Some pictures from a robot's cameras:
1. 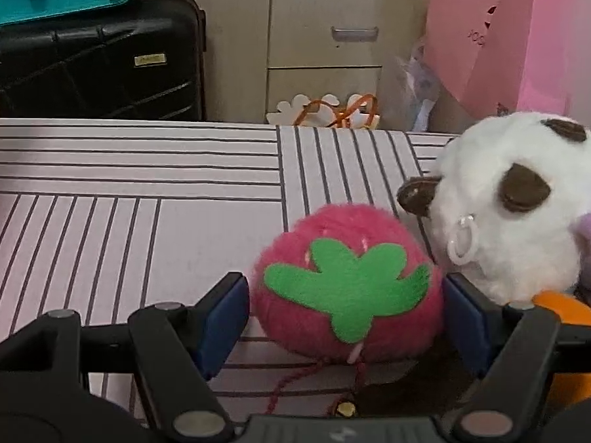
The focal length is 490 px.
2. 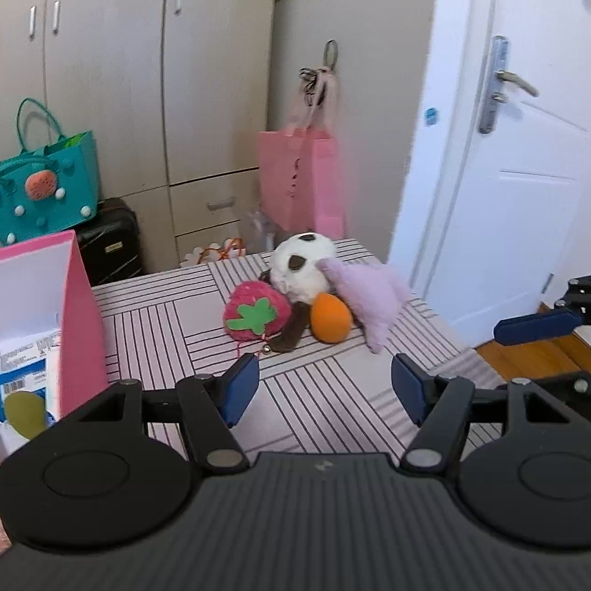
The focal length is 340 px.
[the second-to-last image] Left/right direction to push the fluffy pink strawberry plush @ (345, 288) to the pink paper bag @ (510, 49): right.
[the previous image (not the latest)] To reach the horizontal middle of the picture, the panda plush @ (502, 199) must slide left.
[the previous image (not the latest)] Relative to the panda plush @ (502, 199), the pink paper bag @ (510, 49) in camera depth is farther.
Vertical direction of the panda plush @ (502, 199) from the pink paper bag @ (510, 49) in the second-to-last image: down
